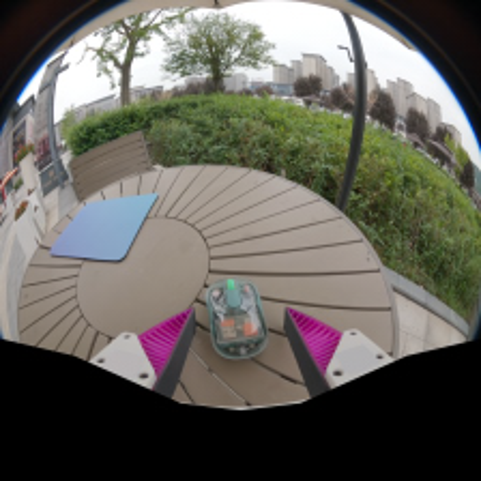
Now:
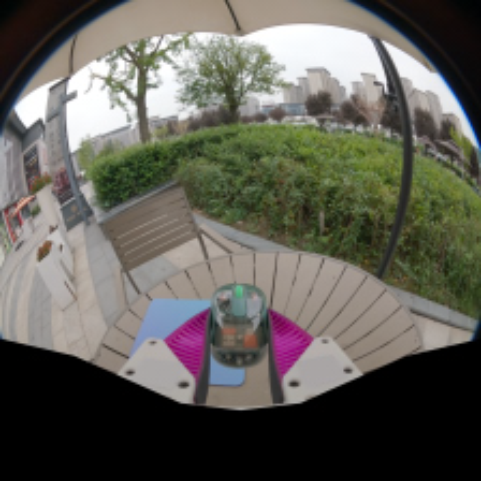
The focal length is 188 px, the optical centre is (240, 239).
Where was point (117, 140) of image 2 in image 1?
[99, 109]
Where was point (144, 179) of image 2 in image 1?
hidden
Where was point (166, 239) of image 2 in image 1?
[120, 176]
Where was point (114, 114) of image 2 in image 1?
[100, 83]
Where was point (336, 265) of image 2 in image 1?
[263, 176]
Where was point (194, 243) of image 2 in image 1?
hidden
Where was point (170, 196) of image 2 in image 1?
[130, 138]
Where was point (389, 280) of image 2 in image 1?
hidden
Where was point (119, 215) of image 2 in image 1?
[83, 155]
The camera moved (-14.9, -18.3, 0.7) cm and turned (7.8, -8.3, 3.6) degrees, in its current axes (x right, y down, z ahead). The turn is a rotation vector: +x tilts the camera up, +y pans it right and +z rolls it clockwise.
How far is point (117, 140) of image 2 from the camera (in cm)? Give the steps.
In image 1: (99, 109)
Lens distortion: too large to triangulate
Depth ≈ 361.6 cm
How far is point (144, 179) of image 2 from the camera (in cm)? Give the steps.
In image 1: hidden, so can't triangulate
Depth ≈ 281.7 cm
